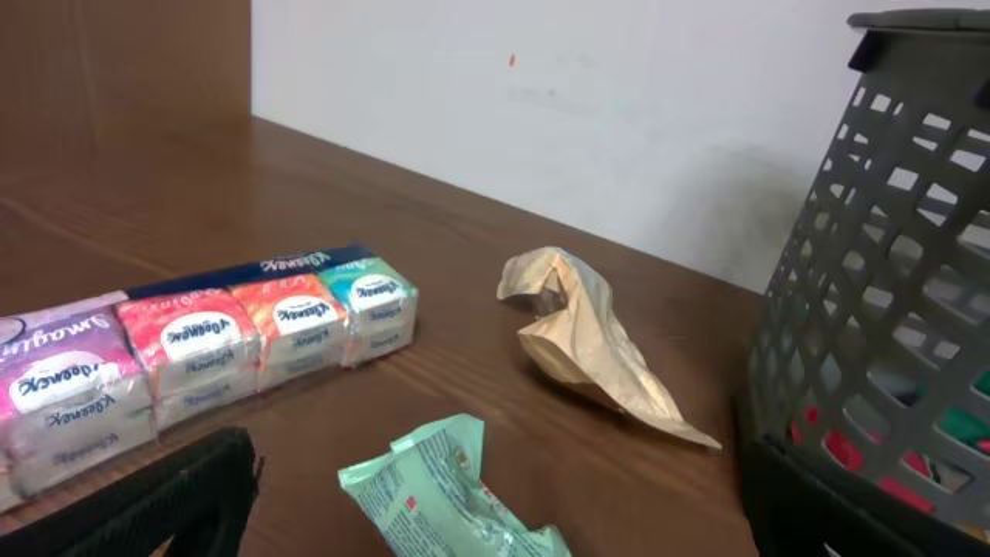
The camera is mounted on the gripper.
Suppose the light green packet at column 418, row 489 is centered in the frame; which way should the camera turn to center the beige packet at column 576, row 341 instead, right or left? Right
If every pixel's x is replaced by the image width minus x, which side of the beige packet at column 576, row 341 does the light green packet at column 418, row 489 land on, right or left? Right
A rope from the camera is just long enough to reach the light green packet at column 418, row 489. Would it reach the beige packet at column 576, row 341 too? No
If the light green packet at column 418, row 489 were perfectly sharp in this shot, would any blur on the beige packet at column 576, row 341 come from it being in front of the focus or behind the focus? Behind the focus
